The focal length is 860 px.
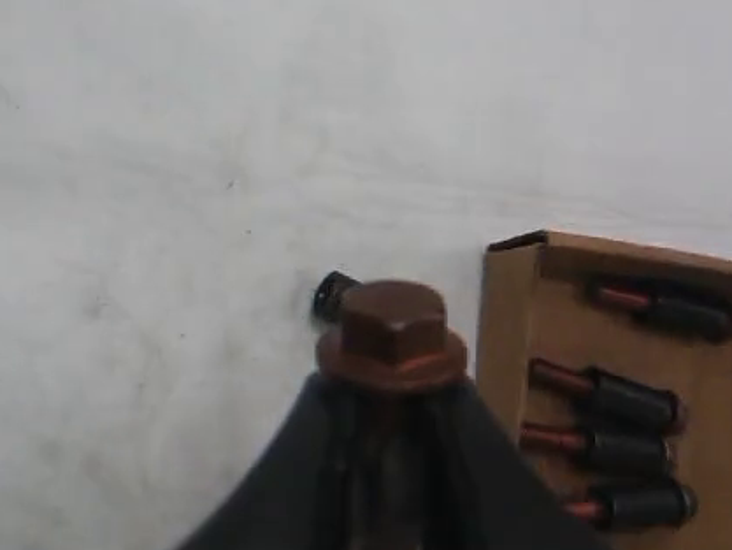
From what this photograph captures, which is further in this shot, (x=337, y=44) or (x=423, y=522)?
(x=337, y=44)

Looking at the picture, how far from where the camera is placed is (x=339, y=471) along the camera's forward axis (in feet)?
0.310

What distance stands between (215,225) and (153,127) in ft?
0.128

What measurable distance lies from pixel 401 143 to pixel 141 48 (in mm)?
101

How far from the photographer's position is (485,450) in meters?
0.095

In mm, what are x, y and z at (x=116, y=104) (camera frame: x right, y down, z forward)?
(-83, -57, 285)

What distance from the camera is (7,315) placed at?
10.61 inches

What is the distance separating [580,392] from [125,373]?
0.171 m

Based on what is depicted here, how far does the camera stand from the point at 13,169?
271 millimetres

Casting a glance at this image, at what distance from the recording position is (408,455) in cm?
11.3

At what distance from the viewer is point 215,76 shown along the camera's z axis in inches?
11.76

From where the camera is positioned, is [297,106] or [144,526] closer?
[144,526]

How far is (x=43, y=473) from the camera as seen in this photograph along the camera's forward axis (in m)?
0.272

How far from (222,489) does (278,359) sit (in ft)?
0.149

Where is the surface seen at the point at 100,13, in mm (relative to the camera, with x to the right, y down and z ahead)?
(-88, -87, 284)

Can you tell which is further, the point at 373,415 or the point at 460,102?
the point at 460,102

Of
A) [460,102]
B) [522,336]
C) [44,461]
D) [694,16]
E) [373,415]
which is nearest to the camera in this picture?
[373,415]

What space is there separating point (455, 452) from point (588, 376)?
261 millimetres

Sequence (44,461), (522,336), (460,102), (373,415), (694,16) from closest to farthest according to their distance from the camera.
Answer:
(373,415), (44,461), (522,336), (460,102), (694,16)

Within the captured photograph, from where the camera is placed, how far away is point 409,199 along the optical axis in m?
0.328

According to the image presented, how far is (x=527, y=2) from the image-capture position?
357mm

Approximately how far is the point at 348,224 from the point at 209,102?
66mm

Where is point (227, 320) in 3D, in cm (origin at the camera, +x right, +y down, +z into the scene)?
(-4.7, 1.5, 29.7)
